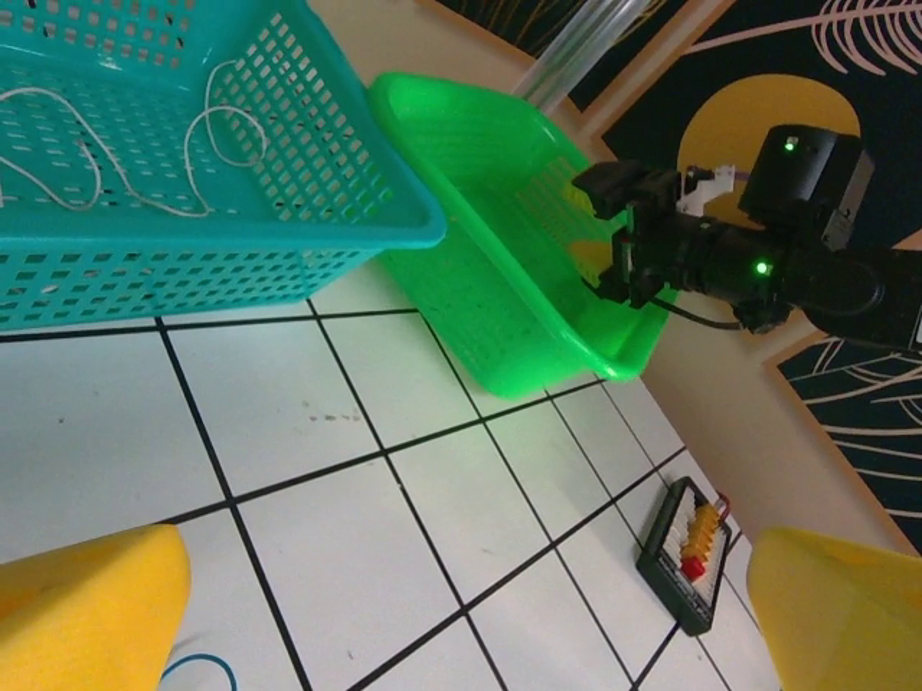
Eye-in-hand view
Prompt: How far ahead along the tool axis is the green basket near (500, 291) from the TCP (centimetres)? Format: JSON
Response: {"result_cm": 27.0}

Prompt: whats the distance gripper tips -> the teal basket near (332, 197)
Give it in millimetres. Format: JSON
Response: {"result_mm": 311}

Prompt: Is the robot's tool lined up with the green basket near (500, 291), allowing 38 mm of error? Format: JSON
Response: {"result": false}

